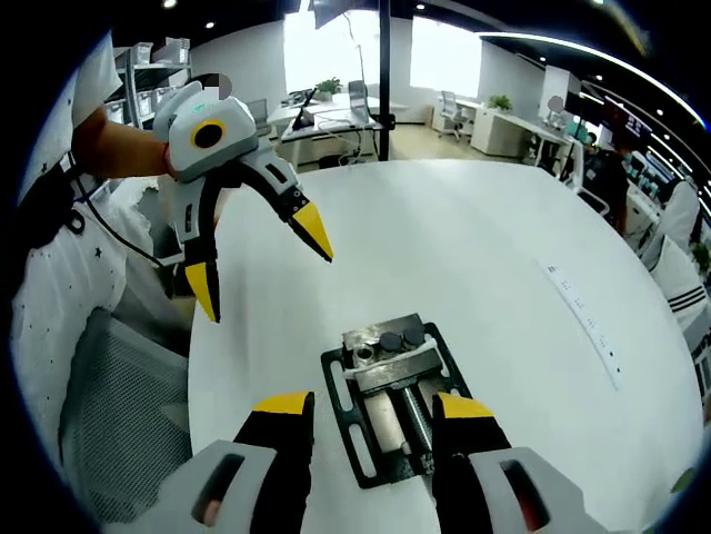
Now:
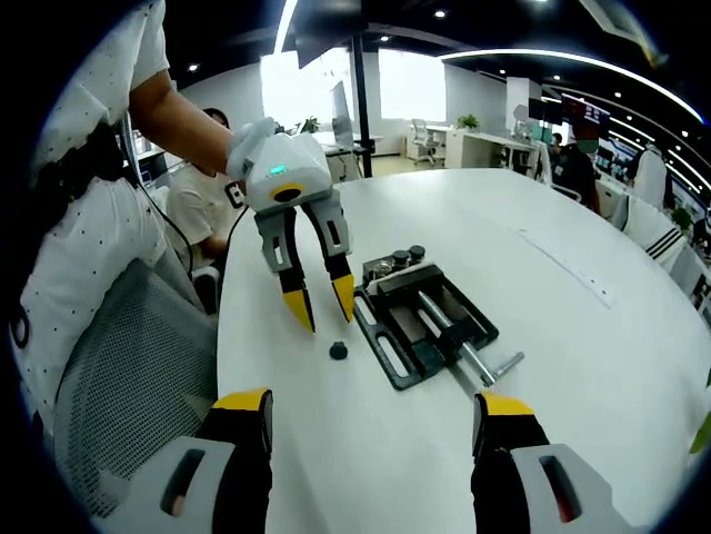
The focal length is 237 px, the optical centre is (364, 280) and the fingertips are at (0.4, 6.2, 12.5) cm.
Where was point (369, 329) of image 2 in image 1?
[341, 411]
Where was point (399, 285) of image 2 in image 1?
[381, 382]
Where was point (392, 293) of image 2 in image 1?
[371, 391]
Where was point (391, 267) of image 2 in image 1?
[374, 353]
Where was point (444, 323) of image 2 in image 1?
[424, 437]
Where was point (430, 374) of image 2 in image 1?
[400, 478]
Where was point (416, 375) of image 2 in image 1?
[383, 479]
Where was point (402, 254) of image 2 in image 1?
[393, 341]
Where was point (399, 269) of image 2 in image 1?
[385, 358]
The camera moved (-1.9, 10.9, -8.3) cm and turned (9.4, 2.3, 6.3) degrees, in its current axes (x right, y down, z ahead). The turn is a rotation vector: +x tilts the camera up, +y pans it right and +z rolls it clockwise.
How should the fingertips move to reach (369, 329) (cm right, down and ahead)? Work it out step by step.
Same point in image 1: (341, 411)
Lens distortion: too large to triangulate
Depth ≈ 25.8 cm
Right of the camera = (x - centre x) × depth / focal length = (369 - 364) × 25.8 / 237 = 0.5 cm
Down from the camera = (y - centre y) × depth / focal length = (329 - 280) × 25.8 / 237 = 5.3 cm
Offset = (right, down, depth) - fingertips = (0.5, 5.3, 25.8) - (0.4, 6.2, 12.5) = (0.1, -0.9, 13.3) cm
Between the fingers? no
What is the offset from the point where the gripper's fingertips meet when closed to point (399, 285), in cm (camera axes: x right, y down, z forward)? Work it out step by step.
Same point in image 1: (381, 382)
Lens distortion: small
Without the rotation = (381, 382) rotated by (-9.4, -2.3, -6.3) degrees = (387, 429)
Shift in y = 429 - 285 = 144 px
Pixels from centre = 429 - 280 = 149 px
Depth = (focal length × move down - pixels from centre × move ahead) / shift = (237 × 10.9 - 149 × (-8.3)) / 144 = (2583.3 - (-1236.7)) / 144 = 3820 / 144 = 26.5 cm
Right of the camera = (x - centre x) × depth / focal length = (399 - 364) × 26.5 / 237 = 3.9 cm
Down from the camera = (y - centre y) × depth / focal length = (285 - 280) × 26.5 / 237 = 0.6 cm
Offset = (right, down, depth) - fingertips = (3.9, 0.6, 26.5) - (0.4, 6.2, 12.5) = (3.5, -5.6, 14.0) cm
Between the fingers? no
